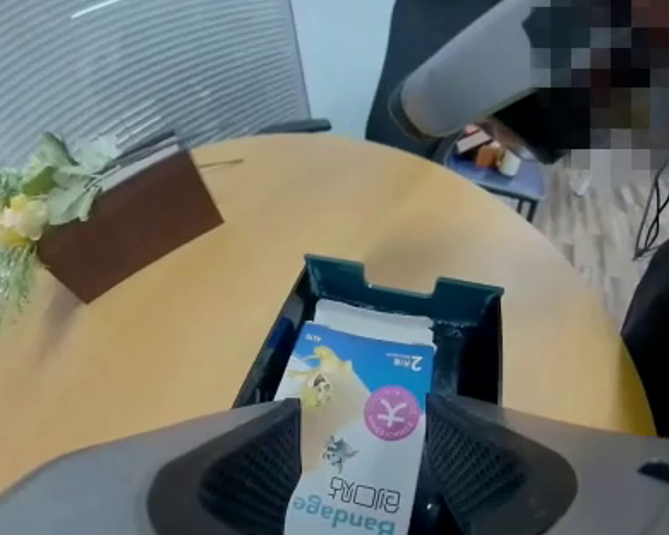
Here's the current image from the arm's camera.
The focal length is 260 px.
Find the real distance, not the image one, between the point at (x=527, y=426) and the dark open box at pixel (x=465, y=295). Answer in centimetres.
10.5 centimetres
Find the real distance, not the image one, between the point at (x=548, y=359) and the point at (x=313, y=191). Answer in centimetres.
29.4 centimetres
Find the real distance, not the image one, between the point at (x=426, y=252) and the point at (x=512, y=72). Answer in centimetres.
17.6 centimetres
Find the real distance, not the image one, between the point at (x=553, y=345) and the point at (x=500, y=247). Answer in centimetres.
10.2 centimetres
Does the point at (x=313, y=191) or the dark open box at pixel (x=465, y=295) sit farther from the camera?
The point at (x=313, y=191)
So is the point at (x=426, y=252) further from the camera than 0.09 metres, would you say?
Yes
